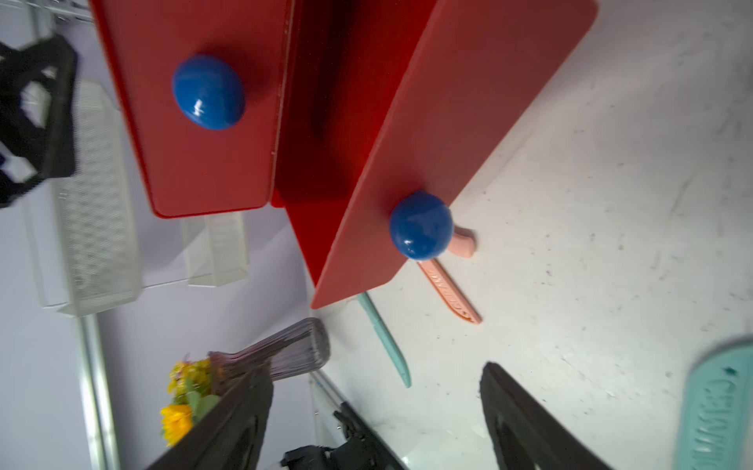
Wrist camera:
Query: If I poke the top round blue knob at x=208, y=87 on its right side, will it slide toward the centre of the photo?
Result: no
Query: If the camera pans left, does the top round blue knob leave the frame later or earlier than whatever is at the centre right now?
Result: later
